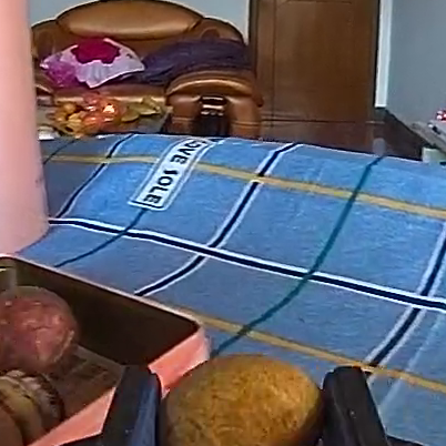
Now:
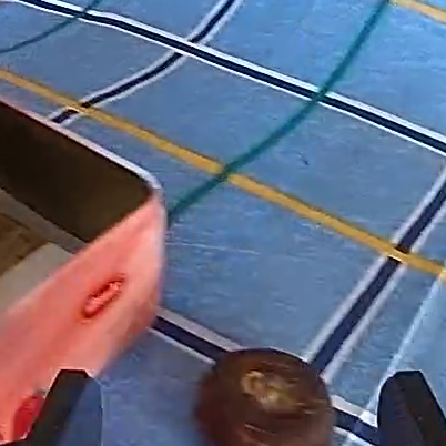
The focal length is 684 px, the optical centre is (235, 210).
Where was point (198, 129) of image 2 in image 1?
[221, 305]
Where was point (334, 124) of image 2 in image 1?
[320, 293]
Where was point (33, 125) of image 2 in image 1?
[112, 297]
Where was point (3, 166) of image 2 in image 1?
[91, 332]
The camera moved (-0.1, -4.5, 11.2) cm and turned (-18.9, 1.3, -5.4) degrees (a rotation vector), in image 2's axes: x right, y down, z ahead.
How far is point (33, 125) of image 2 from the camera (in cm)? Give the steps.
Match in image 1: (112, 297)
Lens distortion: too large to triangulate
Depth ≈ 21.5 cm
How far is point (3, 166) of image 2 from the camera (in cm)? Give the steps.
Match in image 1: (91, 332)
Lens distortion: too large to triangulate
Depth ≈ 24.3 cm
